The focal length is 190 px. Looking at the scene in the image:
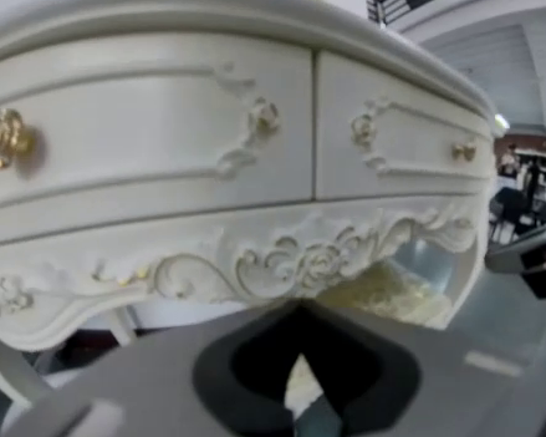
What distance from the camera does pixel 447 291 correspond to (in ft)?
1.161

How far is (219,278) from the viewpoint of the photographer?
0.129 m

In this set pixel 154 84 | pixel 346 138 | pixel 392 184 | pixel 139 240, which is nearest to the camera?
pixel 154 84

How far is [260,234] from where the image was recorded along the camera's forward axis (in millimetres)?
131

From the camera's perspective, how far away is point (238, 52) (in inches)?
3.63

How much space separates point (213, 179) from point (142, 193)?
0.043 metres

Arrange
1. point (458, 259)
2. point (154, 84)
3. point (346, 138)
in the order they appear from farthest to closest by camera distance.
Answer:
point (458, 259), point (346, 138), point (154, 84)

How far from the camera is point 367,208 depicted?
15.4 cm

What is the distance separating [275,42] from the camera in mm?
96

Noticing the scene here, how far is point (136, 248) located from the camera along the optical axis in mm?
105

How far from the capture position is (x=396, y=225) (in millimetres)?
166

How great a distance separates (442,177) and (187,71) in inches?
10.34

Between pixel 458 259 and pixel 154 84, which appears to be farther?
pixel 458 259

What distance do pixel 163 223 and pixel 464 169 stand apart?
0.326 m

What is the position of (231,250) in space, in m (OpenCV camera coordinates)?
(-0.028, 0.022, 0.127)

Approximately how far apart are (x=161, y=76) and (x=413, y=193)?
233 millimetres

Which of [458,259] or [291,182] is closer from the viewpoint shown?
[291,182]

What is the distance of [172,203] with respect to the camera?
0.354 ft

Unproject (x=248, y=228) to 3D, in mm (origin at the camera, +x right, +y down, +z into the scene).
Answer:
(-17, 7, 128)

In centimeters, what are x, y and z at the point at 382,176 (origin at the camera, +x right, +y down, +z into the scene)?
(9.8, -3.8, 14.9)

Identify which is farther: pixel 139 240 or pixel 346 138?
pixel 346 138

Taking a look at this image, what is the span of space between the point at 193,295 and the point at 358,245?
14.1 cm

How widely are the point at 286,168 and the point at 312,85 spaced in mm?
65
